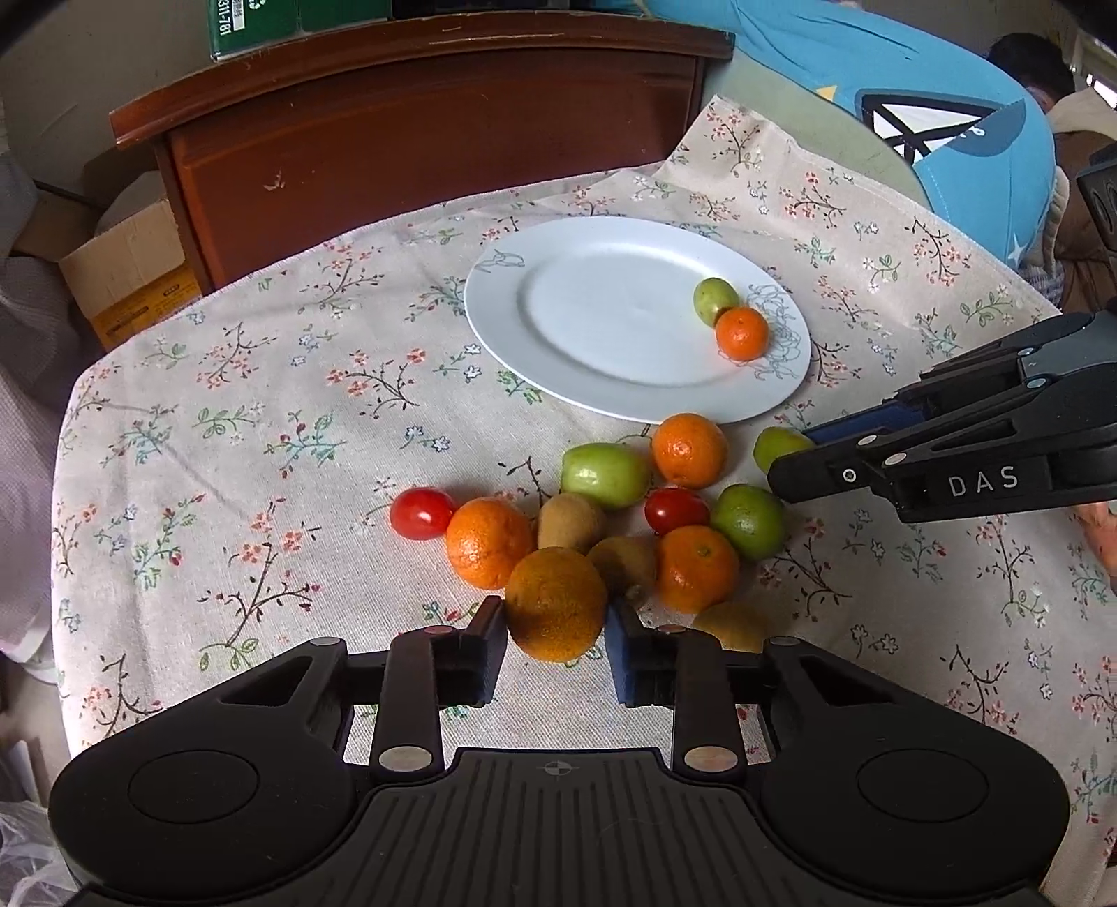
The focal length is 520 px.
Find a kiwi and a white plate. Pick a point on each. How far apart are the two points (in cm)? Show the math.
Kiwi: at (572, 521), depth ≈ 18.5 cm
White plate: at (583, 307), depth ≈ 29.0 cm
Difference across the image ≈ 11.6 cm
Depth difference = 29.0 - 18.5 = 10.5 cm
Straight-line distance = √(difference across the image² + depth difference²) = √(11.6² + 10.5²) = 15.6 cm
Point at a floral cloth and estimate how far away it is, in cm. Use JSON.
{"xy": [234, 458], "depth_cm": 21.9}
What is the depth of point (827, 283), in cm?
34.9
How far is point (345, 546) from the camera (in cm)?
19.6
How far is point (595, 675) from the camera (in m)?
0.172
